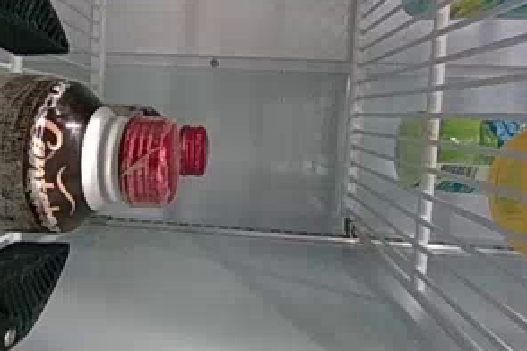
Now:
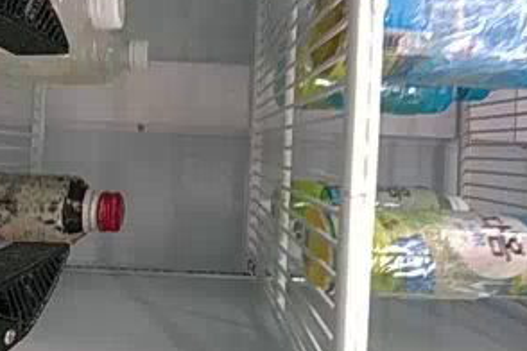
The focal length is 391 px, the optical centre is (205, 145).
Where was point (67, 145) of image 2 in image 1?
[130, 84]
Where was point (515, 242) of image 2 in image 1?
out of view
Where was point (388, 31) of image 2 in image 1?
out of view
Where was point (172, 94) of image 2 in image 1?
[254, 19]
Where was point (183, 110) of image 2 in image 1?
[267, 39]
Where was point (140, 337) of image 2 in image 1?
[236, 306]
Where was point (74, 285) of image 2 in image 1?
[143, 242]
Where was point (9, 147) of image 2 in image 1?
hidden
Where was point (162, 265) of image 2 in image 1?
[240, 224]
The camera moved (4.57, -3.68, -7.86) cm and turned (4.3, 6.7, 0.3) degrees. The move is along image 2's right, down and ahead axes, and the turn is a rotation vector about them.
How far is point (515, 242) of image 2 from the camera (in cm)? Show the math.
In image 1: out of view, so can't triangulate
Depth by eye ≈ 23.2 cm
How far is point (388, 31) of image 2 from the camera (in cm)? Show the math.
In image 1: out of view, so can't triangulate
Depth by eye ≈ 22.4 cm
